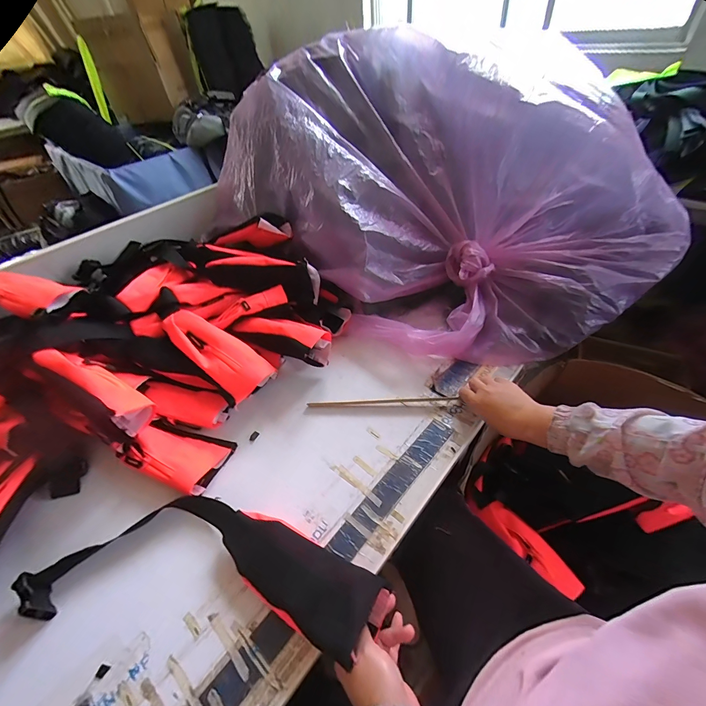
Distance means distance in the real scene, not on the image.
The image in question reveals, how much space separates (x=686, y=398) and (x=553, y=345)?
1.764ft

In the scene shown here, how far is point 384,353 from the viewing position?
0.691 metres

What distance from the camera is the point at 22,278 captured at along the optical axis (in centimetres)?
63.5

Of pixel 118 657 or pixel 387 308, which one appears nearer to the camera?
pixel 118 657

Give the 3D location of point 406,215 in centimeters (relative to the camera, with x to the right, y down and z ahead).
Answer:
(11.9, -30.2, 75.4)

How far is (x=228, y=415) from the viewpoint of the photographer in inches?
24.67

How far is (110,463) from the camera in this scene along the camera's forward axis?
0.575 metres

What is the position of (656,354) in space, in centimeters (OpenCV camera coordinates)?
(110.0, 0.5, 123.3)

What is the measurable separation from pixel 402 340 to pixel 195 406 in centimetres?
39.7

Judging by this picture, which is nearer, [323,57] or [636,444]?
[636,444]

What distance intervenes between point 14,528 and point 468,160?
3.404 ft

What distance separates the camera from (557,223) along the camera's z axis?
67.9 centimetres

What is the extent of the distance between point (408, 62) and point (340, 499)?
3.152 feet

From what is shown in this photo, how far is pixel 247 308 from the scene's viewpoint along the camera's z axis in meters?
0.654

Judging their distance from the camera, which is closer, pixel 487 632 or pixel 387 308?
pixel 487 632

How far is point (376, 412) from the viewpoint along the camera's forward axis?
0.612 m

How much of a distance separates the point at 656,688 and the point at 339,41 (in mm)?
1237

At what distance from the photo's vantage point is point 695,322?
1201 mm

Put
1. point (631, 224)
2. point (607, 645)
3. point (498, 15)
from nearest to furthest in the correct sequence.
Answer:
point (607, 645), point (631, 224), point (498, 15)

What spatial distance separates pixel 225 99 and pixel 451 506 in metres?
2.595

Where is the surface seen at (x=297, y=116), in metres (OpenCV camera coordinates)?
(-0.127, -0.550, 0.797)

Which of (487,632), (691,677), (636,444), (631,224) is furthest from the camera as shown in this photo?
(631,224)

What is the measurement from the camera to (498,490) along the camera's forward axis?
869 mm
